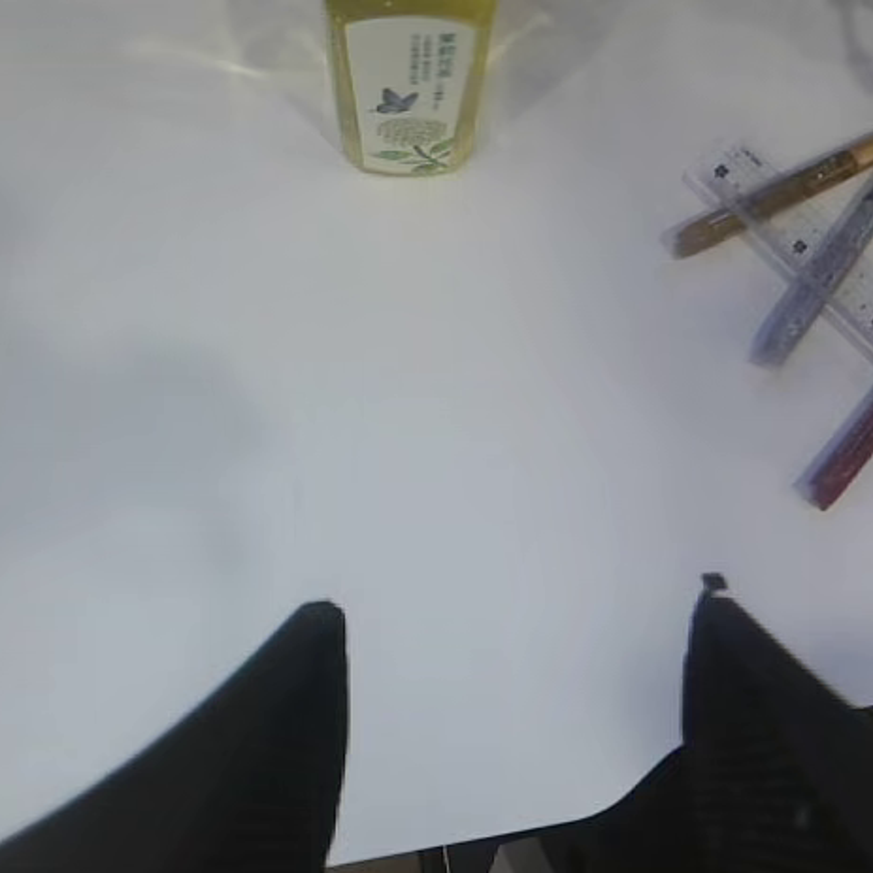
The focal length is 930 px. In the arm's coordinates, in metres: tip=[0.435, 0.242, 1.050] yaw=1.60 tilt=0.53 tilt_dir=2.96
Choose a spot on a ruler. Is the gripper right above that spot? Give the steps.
Ruler: pixel (840, 285)
Spot straight below the gripper: (425, 595)
Offset right in the image ~ 0.193 m
Offset up in the image ~ 0.147 m
Image right, in the arm's axes = (cos(yaw), sin(yaw)) = (cos(1.60), sin(1.60)) = (-0.029, 1.000)
Image up, in the arm's axes = (-sin(yaw), cos(yaw)) = (-1.000, -0.029)
Move = offset right * image right + offset up * image up = 0.193 * (-0.029, 1.000) + 0.147 * (-1.000, -0.029) = (-0.153, 0.189) m
Target = tip + move = (0.435, 0.242) + (-0.153, 0.189) = (0.282, 0.431) m
Length of the move = sqrt((-0.153)**2 + 0.189**2) = 0.243 m
Lined up (within 0.02 m)? 0.243 >= 0.02, so no
